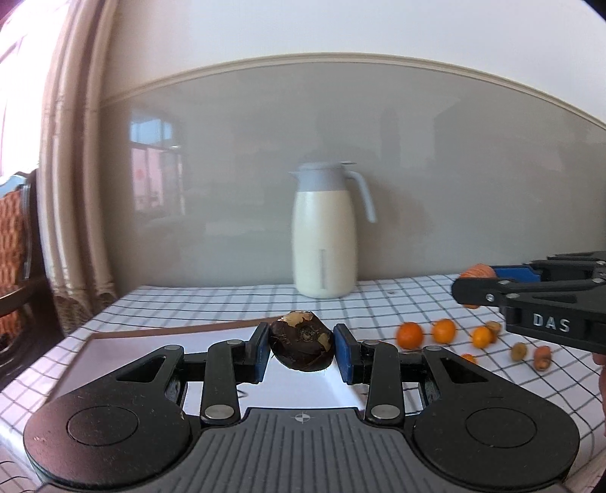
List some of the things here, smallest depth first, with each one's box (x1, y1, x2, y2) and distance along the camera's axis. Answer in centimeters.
- orange fruit: [459, 264, 497, 309]; 18.5 cm
- white tray: [53, 327, 364, 415]; 31.6 cm
- orange fruit: [471, 326, 493, 349]; 34.2 cm
- orange fruit: [396, 322, 424, 350]; 36.9 cm
- orange fruit: [432, 319, 456, 344]; 37.1 cm
- cream thermos jug: [291, 162, 376, 299]; 55.2 cm

